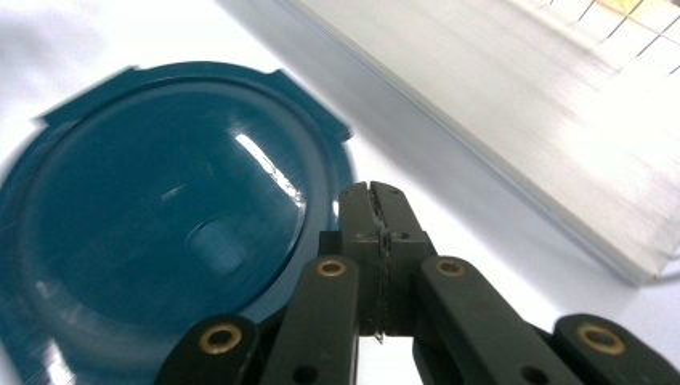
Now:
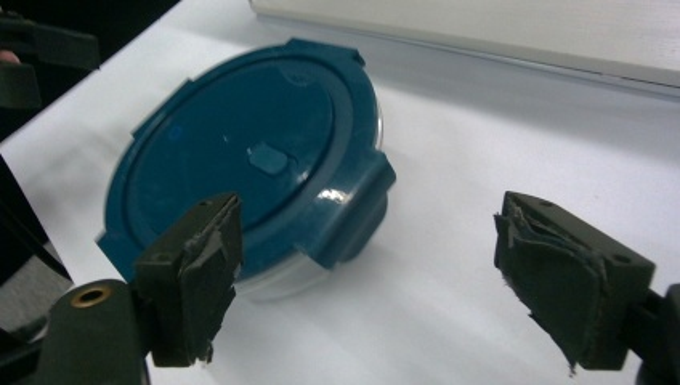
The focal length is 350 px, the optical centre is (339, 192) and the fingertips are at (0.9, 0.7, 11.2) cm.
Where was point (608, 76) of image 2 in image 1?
[554, 213]
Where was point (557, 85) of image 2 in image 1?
[512, 202]
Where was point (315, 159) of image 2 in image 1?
[272, 272]
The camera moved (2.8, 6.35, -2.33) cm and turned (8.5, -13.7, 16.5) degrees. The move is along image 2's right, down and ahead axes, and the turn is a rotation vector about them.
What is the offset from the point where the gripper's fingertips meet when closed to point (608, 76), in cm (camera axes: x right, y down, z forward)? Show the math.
In image 1: (554, 213)
Lens distortion: small
Corrected for the turn = (554, 213) rotated by (-8.5, 13.7, -16.5) degrees = (698, 185)
Parallax in y = 185 - 76 = 109 px
Pixels from centre = 185 - 192 = -7 px
Depth = (focal length * move down - pixels from centre * move ahead) / parallax = (350 * 6.35 - (-7) * (-2.33)) / 109 = (2222.5 - 16.31) / 109 = 2206.19 / 109 = 20.2 cm
Right of the camera ~ 15.7 cm
Down from the camera ~ -6.8 cm
Offset = (right, down, depth) - fingertips = (15.7, -6.8, 20.2) - (0.9, 0.7, 11.2) = (14.8, -7.5, 9.0) cm
Is that point where the fingertips would close? no
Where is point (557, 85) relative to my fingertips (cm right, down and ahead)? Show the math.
In image 1: (512, 202)
Lens distortion: small
Corrected for the turn = (512, 202) rotated by (-8.5, 13.7, -16.5) degrees = (636, 188)
Parallax in y = 188 - 85 = 103 px
Pixels from centre = 188 - 192 = -4 px
Depth = (focal length * move down - pixels from centre * move ahead) / parallax = (350 * 6.35 - (-4) * (-2.33)) / 103 = (2222.5 - 9.32) / 103 = 2213.18 / 103 = 21.5 cm
Right of the camera = (x - centre x) * depth / focal length = (557 - 339) * 21.5 / 350 = 13.4 cm
Down from the camera = (y - centre y) * depth / focal length = (85 - 192) * 21.5 / 350 = -6.6 cm
Offset = (right, down, depth) - fingertips = (13.4, -6.6, 21.5) - (0.9, 0.7, 11.2) = (12.5, -7.3, 10.3) cm
Is that point where the fingertips would close? no
